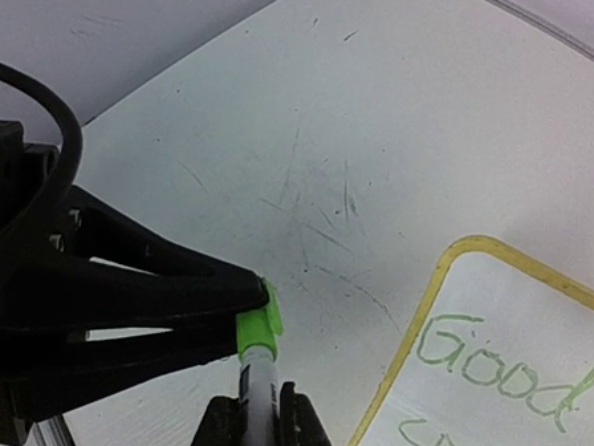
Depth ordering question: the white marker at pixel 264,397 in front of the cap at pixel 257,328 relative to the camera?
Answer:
yes
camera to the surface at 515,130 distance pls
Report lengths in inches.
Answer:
I'd estimate 17.1 in.
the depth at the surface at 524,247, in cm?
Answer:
I'd estimate 37.5 cm.
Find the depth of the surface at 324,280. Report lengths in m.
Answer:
0.399 m, roughly.
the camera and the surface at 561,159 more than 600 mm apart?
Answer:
no
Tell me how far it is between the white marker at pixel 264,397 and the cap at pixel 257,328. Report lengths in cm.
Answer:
I get 3.3 cm.
